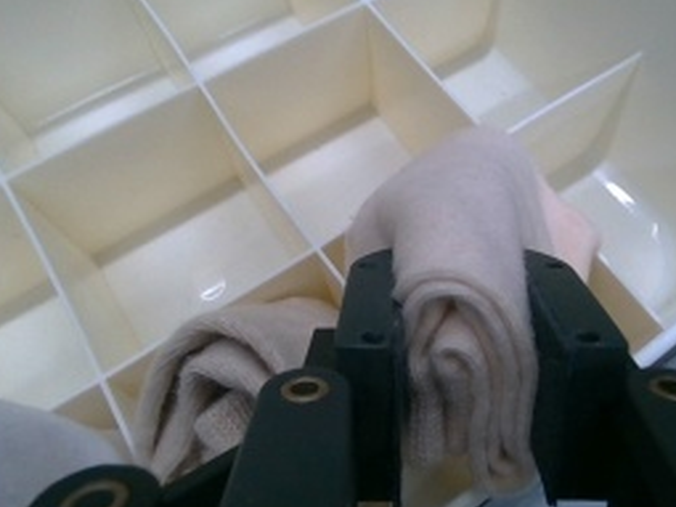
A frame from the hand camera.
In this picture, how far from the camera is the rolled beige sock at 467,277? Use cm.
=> 8.0
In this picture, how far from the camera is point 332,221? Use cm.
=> 20.1
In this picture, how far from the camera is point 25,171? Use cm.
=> 16.0
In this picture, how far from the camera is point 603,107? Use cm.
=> 17.7
